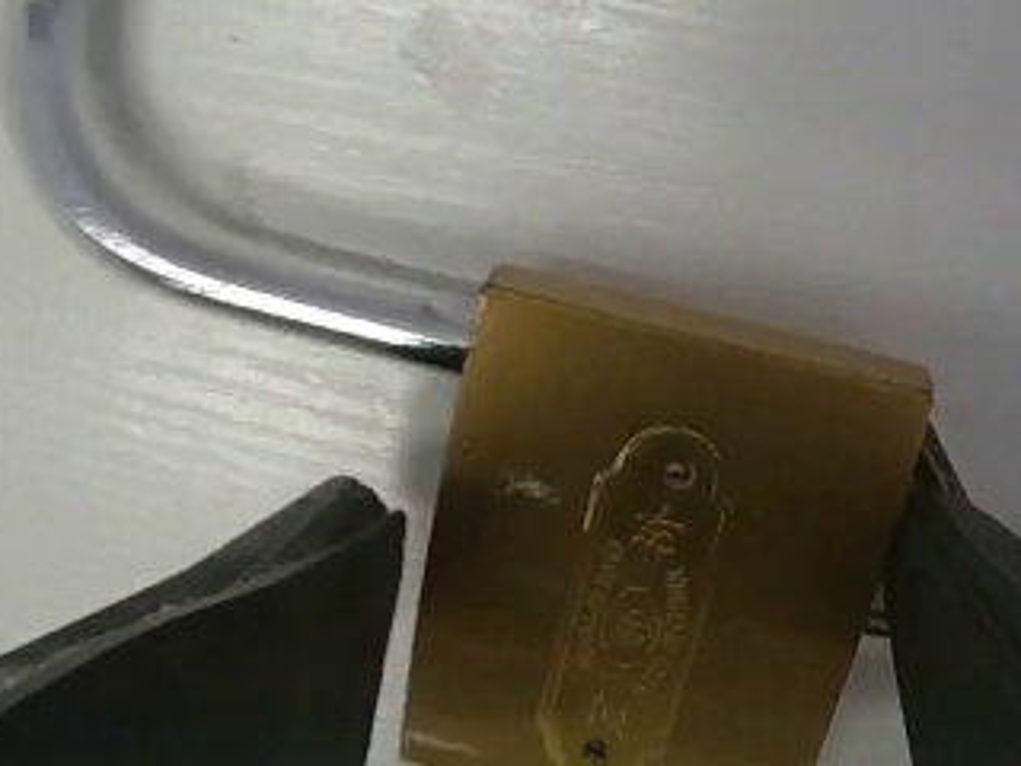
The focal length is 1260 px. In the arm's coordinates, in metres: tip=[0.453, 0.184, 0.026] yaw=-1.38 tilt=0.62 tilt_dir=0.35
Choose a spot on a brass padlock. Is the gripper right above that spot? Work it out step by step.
Brass padlock: at (678, 483)
Where the gripper would land: (637, 504)
Offset right in the image ~ 0.005 m
Offset up in the image ~ 0.006 m
Image right, in the arm's axes = (cos(yaw), sin(yaw)) = (cos(-1.38), sin(-1.38)) = (0.190, -0.982)
Image up, in the arm's axes = (-sin(yaw), cos(yaw)) = (0.982, 0.190)
Move = offset right * image right + offset up * image up = 0.005 * (0.190, -0.982) + 0.006 * (0.982, 0.190) = (0.007, -0.004) m
Target = tip + move = (0.453, 0.184) + (0.007, -0.004) = (0.460, 0.180) m
Distance to move = sqrt(0.007**2 + (-0.004)**2) = 0.008 m
Lined up (within 0.02 m)? 0.008 < 0.02, so yes
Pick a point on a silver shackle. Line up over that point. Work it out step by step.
Silver shackle: at (387, 307)
Where the gripper would land: (637, 504)
Offset right in the image ~ -0.033 m
Offset up in the image ~ 0.021 m
Image right, in the arm's axes = (cos(yaw), sin(yaw)) = (cos(-1.38), sin(-1.38)) = (0.190, -0.982)
Image up, in the arm's axes = (-sin(yaw), cos(yaw)) = (0.982, 0.190)
Move = offset right * image right + offset up * image up = -0.033 * (0.190, -0.982) + 0.021 * (0.982, 0.190) = (0.014, 0.036) m
Target = tip + move = (0.453, 0.184) + (0.014, 0.036) = (0.467, 0.220) m
Distance to move = sqrt(0.014**2 + 0.036**2) = 0.039 m
Lined up before moving (within 0.02 m)? 0.039 >= 0.02, so no
